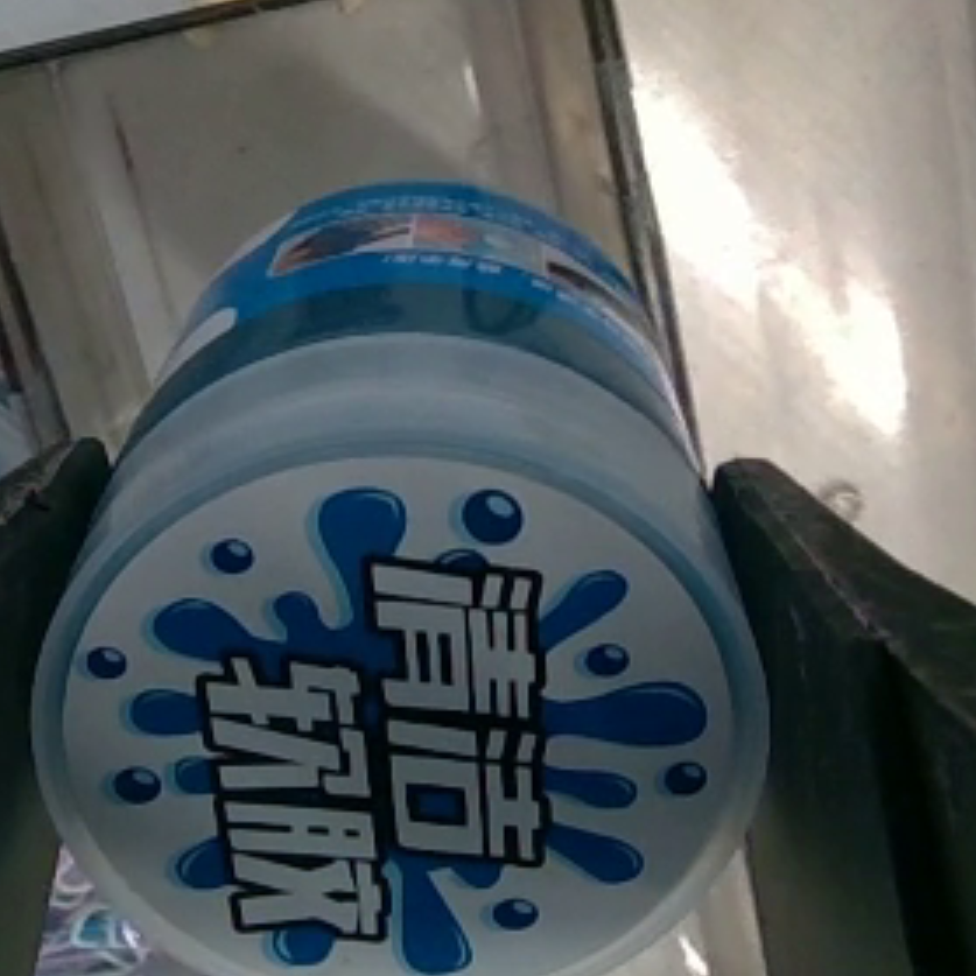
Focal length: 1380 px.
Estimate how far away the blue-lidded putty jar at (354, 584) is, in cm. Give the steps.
Real size ≈ 5.9 cm
Edges: (112, 488), (765, 749)
Size in the image = √((765 - 112)² + (749 - 488)²) = 703 px
Depth = focal length · real size / size in the image = 1380 · 5.9 / 703 = 11.6 cm
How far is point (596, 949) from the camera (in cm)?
12.3
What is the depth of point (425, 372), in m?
0.11
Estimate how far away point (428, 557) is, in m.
0.11
